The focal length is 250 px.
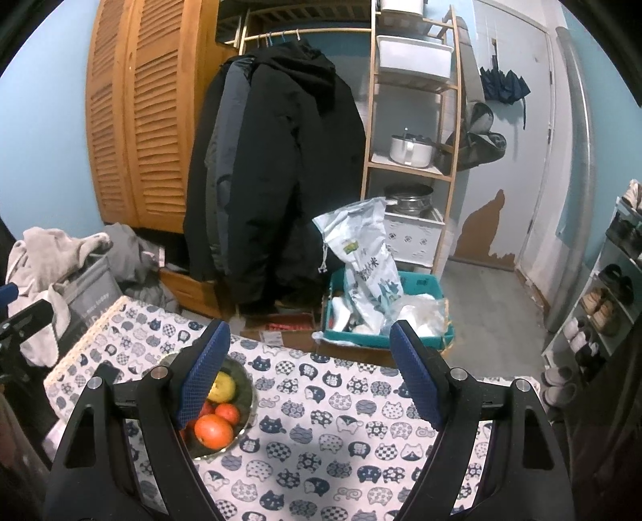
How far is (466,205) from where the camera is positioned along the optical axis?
1374 millimetres

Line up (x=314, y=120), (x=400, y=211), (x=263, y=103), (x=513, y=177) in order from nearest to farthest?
(x=263, y=103) < (x=314, y=120) < (x=400, y=211) < (x=513, y=177)

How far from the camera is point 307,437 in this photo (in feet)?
1.11

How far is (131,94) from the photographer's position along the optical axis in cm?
57.8

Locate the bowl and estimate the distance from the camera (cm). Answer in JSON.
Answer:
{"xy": [244, 391], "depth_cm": 38.9}

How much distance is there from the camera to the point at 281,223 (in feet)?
2.15

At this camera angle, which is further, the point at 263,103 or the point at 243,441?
the point at 263,103

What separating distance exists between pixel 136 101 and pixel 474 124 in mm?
1196

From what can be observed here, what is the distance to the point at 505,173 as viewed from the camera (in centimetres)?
117.3

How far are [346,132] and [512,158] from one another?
1.26 meters

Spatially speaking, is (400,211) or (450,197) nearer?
(450,197)

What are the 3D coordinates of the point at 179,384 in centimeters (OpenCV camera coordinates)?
(-4.4, 4.2, 6.6)

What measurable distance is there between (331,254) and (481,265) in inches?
58.28

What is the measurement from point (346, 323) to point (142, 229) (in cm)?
98.4

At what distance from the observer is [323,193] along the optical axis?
0.64m

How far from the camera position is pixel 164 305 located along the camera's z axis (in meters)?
0.95

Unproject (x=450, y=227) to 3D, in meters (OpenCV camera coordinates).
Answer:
(0.667, -0.154, 1.036)

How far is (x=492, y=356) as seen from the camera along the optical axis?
0.86 meters
